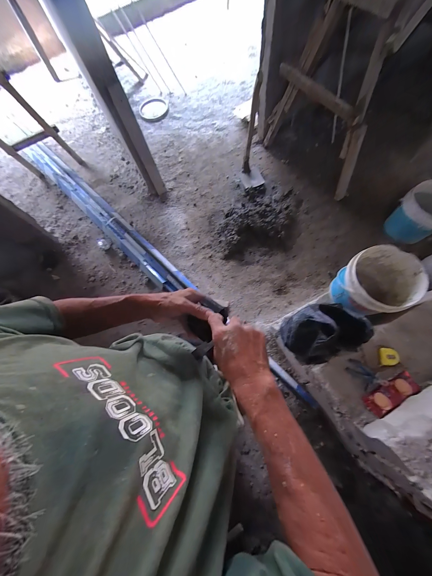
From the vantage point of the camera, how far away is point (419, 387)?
0.847 meters

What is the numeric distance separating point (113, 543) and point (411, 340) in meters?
1.203

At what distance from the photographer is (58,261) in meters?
1.570

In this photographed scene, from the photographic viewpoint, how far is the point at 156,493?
17.9 cm

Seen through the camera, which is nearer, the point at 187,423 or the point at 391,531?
the point at 187,423

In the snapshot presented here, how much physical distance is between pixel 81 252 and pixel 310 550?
191.2 centimetres

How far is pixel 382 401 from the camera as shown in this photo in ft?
2.733

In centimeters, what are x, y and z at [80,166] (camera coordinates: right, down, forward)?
(-121.4, -109.3, 190.4)

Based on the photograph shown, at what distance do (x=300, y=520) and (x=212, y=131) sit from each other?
2594 mm

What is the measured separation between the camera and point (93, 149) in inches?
79.23

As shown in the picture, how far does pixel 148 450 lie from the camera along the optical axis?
7.68 inches

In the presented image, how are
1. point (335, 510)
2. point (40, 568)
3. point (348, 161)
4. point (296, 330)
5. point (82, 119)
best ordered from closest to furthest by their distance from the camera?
1. point (40, 568)
2. point (335, 510)
3. point (296, 330)
4. point (348, 161)
5. point (82, 119)

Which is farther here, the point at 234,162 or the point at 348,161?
the point at 234,162

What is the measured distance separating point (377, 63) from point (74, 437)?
70.12 inches

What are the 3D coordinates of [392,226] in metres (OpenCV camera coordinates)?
(1.211, -0.419, 1.450)

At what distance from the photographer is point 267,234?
5.019 feet

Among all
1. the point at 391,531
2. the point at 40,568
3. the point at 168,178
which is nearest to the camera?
the point at 40,568

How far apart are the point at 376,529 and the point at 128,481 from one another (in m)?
1.672

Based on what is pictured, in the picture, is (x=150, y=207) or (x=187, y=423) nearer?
(x=187, y=423)

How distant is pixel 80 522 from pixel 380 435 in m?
0.948

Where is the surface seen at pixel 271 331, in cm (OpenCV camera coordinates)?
(34.0, 26.7, 130.6)

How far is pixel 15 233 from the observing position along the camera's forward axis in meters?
1.363

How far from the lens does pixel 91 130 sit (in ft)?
6.606
